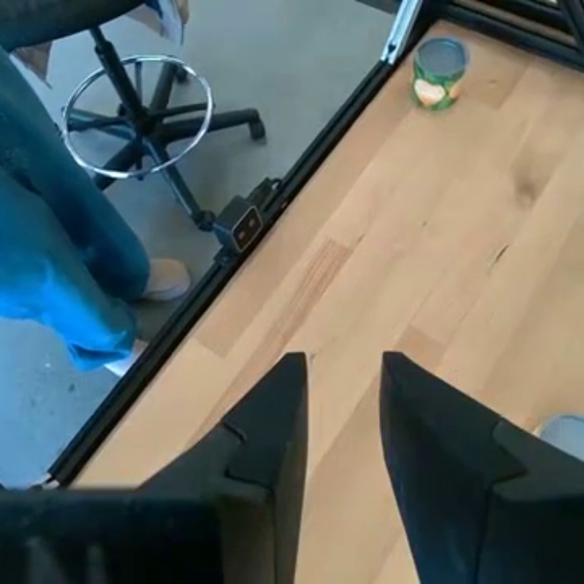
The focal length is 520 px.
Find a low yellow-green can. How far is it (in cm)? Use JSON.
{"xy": [440, 57], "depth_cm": 62.2}
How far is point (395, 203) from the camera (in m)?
0.611
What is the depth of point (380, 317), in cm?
55.5
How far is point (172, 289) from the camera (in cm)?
146.0
